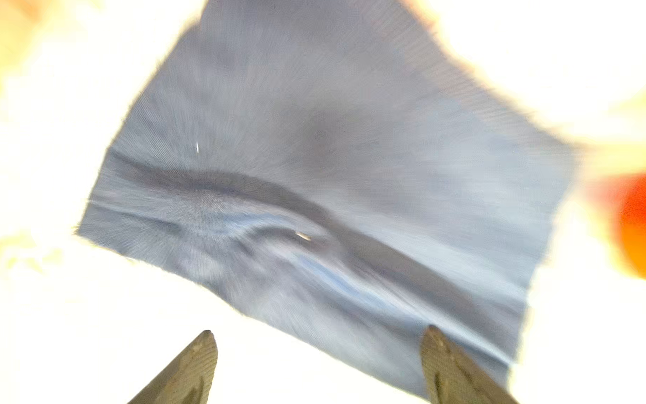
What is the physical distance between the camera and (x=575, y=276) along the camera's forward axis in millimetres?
219

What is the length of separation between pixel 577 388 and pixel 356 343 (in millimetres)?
200

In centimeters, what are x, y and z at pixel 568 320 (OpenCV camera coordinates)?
(21.8, 9.9, 21.5)

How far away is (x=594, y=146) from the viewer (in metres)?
0.232

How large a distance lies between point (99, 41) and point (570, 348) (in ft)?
1.584

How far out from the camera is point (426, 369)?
0.091 metres

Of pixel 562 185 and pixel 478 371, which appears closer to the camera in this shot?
pixel 478 371

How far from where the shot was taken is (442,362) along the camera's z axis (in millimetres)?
79

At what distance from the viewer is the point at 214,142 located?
7.25 inches

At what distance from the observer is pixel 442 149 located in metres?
0.211

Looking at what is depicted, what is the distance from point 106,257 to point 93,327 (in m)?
0.050

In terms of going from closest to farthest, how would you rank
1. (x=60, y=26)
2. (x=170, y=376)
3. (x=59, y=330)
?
1. (x=170, y=376)
2. (x=59, y=330)
3. (x=60, y=26)

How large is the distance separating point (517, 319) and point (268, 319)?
0.214 m

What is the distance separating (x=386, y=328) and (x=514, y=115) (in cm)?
21.6

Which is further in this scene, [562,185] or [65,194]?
[562,185]

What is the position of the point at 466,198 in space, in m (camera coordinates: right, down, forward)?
(0.125, -0.003, 0.210)

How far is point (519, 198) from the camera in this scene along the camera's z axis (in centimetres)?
21.7

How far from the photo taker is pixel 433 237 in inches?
8.05

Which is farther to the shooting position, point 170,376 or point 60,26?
point 60,26

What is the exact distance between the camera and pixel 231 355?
18.7 centimetres

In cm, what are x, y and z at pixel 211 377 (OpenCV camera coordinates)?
(-4.3, 6.3, 9.1)

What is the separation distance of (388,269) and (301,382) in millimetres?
110

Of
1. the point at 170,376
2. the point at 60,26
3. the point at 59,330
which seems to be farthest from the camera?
the point at 60,26
